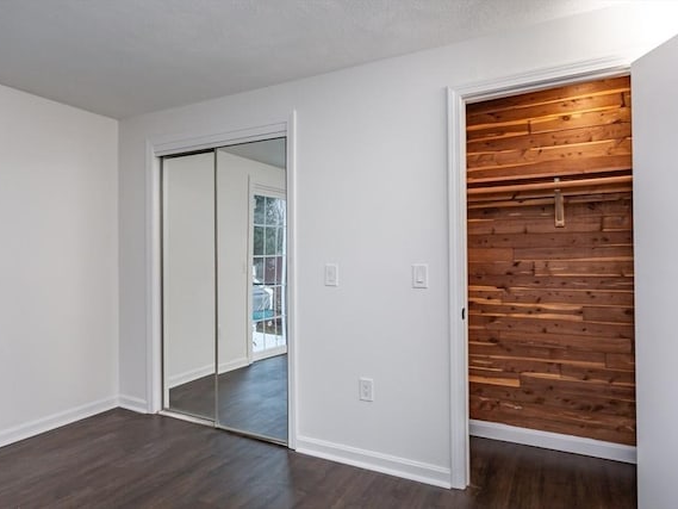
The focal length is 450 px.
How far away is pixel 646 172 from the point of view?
1.99 meters

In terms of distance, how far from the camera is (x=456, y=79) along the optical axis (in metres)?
2.44

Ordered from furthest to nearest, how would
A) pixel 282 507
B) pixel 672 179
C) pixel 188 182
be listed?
pixel 188 182 > pixel 282 507 > pixel 672 179

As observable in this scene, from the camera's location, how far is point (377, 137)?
8.64 feet

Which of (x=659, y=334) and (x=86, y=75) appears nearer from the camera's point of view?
(x=659, y=334)

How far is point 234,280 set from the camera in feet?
10.9

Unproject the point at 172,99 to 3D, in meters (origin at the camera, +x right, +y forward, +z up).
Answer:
(-1.20, 3.22, 1.12)

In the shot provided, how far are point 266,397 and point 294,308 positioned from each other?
3.15ft

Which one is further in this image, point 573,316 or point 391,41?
point 573,316

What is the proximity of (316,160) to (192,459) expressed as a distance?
199cm

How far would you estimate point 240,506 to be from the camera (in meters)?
2.23

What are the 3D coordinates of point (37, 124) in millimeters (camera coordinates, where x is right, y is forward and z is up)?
(-2135, 3132, 920)

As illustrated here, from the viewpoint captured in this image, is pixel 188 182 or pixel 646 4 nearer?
pixel 646 4

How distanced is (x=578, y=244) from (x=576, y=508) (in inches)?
58.7

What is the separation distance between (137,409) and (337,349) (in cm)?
191

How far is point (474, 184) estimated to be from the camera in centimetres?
308

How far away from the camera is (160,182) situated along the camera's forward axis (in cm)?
357

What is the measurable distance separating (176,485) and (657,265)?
256cm

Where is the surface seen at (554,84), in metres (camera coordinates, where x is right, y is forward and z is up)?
(1.06, 2.25, 0.84)

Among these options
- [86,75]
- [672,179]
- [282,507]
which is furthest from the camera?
[86,75]

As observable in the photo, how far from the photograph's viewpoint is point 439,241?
8.11 feet

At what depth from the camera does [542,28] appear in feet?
7.34

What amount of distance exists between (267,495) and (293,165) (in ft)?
6.23
